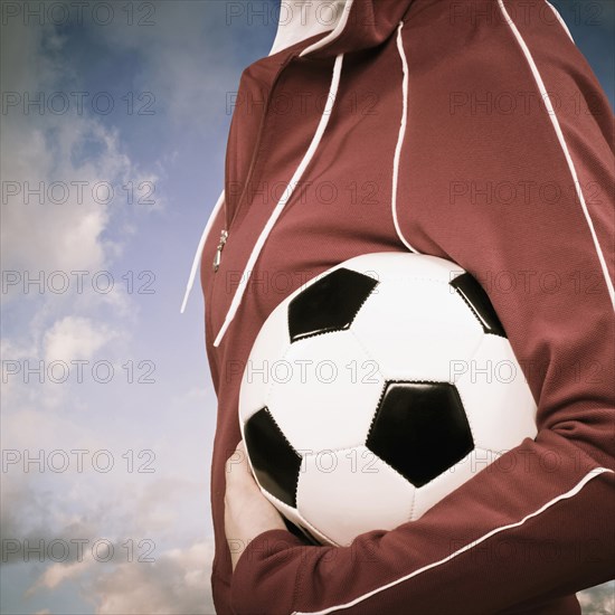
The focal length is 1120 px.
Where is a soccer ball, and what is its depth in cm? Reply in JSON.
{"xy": [378, 395], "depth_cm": 74.0}
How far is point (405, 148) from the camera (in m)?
0.83
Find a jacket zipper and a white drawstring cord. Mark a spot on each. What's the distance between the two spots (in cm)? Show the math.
Jacket zipper: pixel (248, 173), depth ≈ 95.7 cm
White drawstring cord: pixel (283, 199), depth ≈ 91.1 cm
Gap in the image plane ≈ 4.1 cm
Depth gap = 95.7 − 91.1 = 4.6 cm
Straight-line distance = √(gap in the image plane² + depth gap²) = √(4.1² + 4.6²) = 6.2 cm
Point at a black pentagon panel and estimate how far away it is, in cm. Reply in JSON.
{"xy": [420, 429], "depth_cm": 73.4}
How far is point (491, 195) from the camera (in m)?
0.77
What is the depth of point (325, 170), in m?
0.90
